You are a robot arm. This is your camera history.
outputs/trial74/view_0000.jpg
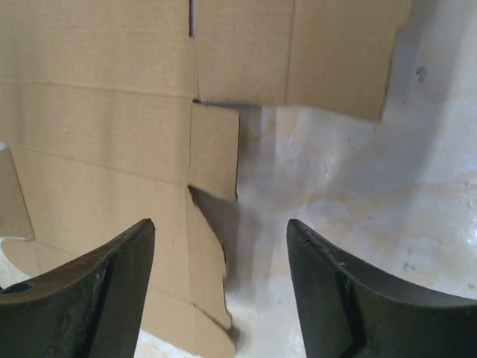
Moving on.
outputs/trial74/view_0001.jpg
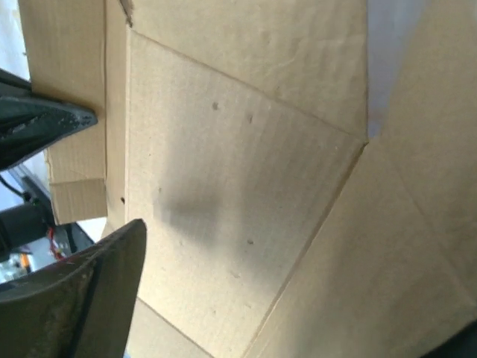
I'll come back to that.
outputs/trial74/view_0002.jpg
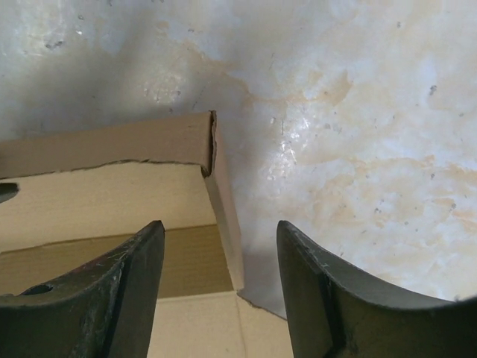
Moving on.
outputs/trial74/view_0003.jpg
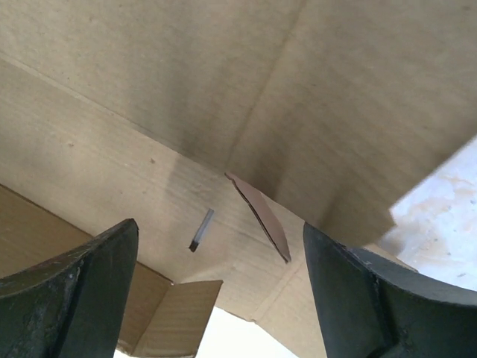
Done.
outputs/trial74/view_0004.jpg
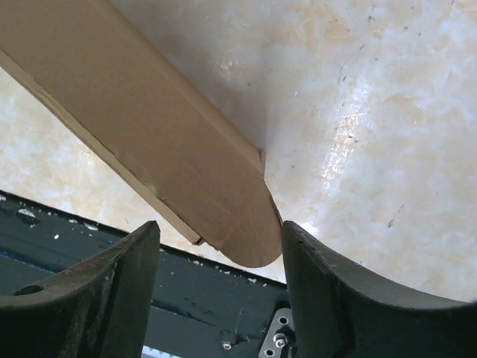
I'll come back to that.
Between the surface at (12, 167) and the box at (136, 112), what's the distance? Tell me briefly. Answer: I'd say 0.218 m.
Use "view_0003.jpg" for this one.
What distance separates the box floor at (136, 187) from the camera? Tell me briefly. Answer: Close to 0.182 m.
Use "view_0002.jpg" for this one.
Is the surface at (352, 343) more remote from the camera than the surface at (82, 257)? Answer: no
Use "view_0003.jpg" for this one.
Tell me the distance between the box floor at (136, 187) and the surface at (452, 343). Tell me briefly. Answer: 0.160 m or so.
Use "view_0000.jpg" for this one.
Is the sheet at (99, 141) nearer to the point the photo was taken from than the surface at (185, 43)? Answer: no
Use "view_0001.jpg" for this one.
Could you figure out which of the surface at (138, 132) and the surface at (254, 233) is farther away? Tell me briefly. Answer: The surface at (138, 132) is deeper.
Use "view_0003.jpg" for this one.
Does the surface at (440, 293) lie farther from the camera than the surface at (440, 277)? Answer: no
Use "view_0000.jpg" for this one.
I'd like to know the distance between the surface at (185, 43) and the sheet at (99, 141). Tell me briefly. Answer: The distance is about 0.095 m.
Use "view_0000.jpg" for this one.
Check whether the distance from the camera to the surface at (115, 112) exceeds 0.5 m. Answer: no
